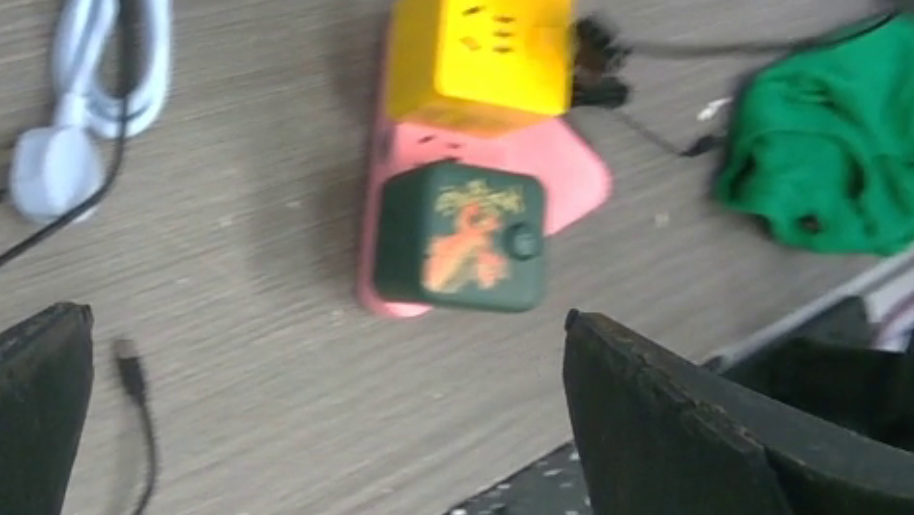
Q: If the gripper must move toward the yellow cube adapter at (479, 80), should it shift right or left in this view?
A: right
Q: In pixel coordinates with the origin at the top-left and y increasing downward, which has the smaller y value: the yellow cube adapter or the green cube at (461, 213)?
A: the yellow cube adapter
